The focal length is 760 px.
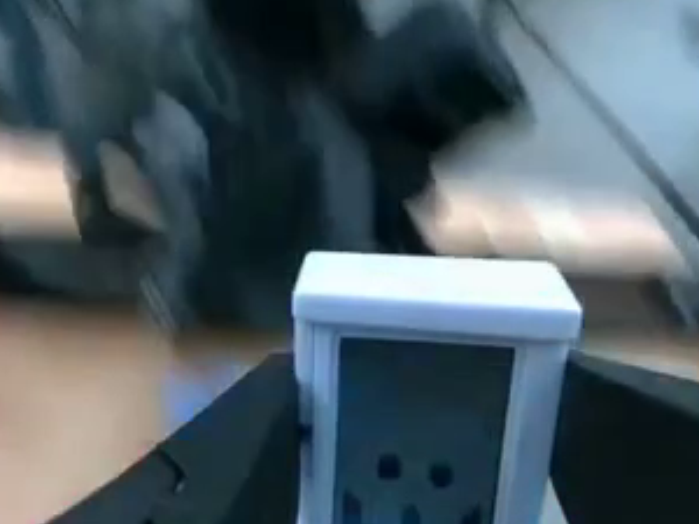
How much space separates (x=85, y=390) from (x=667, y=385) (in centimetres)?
41.0

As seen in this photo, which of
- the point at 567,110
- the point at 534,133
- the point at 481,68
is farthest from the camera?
the point at 567,110

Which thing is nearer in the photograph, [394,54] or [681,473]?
[681,473]

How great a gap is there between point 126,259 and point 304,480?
1.416ft

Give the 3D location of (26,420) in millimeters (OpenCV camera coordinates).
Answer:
(-178, 87, 419)

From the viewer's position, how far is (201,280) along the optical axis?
0.48 meters

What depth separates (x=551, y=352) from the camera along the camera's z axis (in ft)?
0.30

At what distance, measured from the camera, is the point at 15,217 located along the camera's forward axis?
53.6 centimetres

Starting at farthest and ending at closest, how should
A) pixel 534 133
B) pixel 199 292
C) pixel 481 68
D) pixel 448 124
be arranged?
pixel 534 133 → pixel 199 292 → pixel 448 124 → pixel 481 68

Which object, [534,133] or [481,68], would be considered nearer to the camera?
[481,68]

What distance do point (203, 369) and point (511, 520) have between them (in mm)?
390

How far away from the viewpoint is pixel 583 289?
59.4cm

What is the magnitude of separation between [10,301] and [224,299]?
13.4 cm

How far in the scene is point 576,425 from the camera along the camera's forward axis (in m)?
0.09

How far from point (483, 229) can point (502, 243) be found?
0.02 m

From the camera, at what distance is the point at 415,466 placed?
9.9cm

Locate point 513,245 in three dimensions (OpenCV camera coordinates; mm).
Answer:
(139, -14, 640)

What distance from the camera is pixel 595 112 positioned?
3009 millimetres

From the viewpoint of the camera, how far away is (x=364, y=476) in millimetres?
100

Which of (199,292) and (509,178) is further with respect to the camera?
(509,178)

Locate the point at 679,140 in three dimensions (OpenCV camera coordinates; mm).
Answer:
(1290, -475, 2937)

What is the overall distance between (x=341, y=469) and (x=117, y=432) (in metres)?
0.35

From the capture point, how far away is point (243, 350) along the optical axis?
1.604ft
